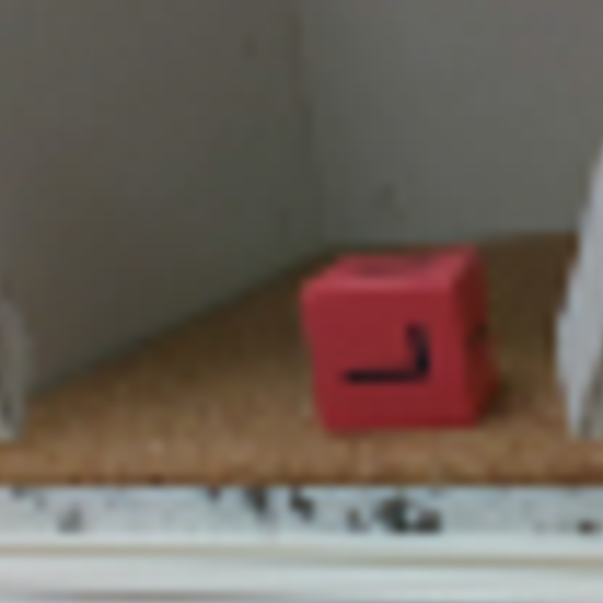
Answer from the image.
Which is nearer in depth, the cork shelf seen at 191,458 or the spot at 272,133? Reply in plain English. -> the cork shelf seen at 191,458
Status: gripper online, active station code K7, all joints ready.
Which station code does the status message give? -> K7
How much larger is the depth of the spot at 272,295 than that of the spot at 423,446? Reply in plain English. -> Something like 8.0 inches.
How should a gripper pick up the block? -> Close the jaws evenly on two opposite sides of the block, then lift it straight up.
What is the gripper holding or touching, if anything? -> The gripper isn't holding anything.
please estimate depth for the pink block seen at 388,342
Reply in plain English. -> 10.5 inches, roughly.
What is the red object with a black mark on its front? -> A cube-shaped block.
